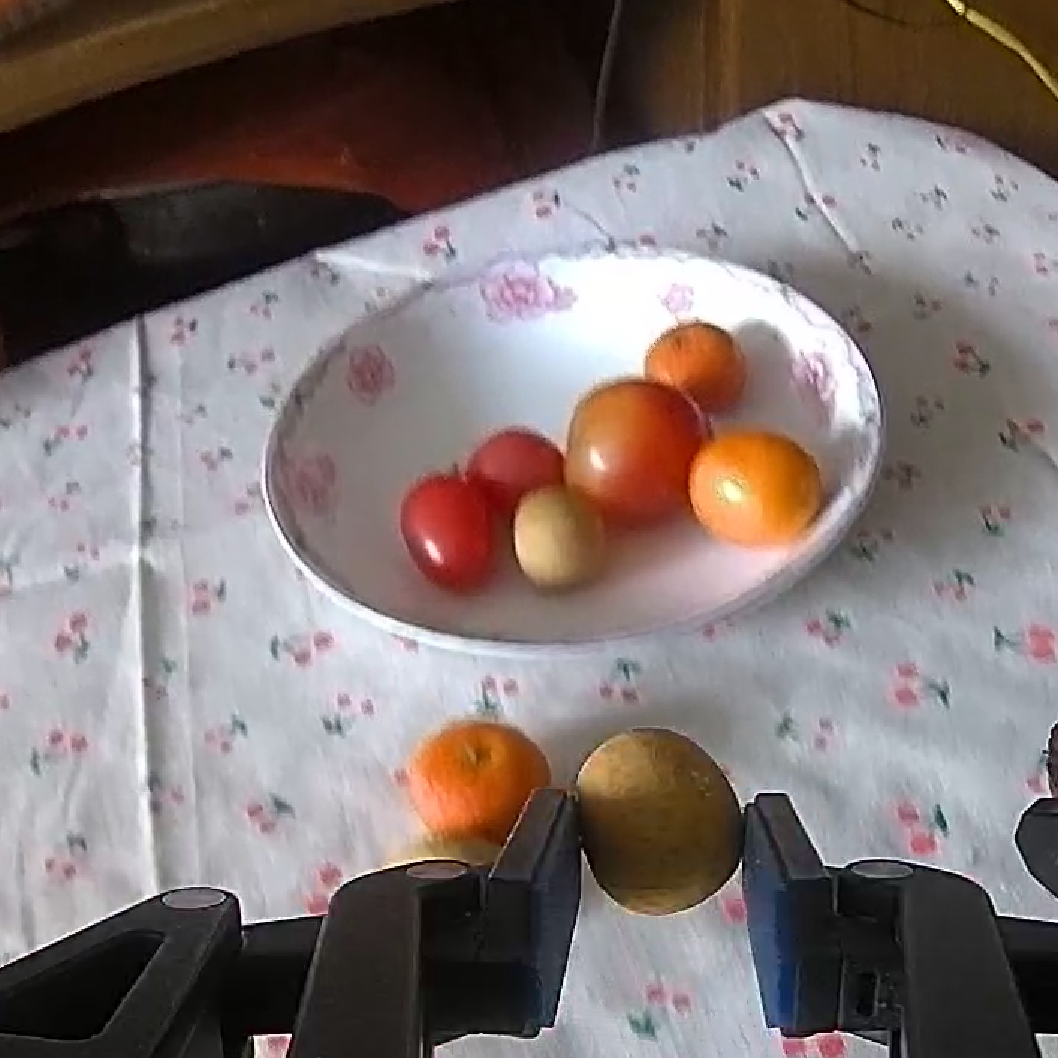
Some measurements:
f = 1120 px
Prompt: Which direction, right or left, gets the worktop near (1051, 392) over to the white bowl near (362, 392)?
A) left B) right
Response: A) left

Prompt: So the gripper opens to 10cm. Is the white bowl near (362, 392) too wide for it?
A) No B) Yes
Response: B) Yes

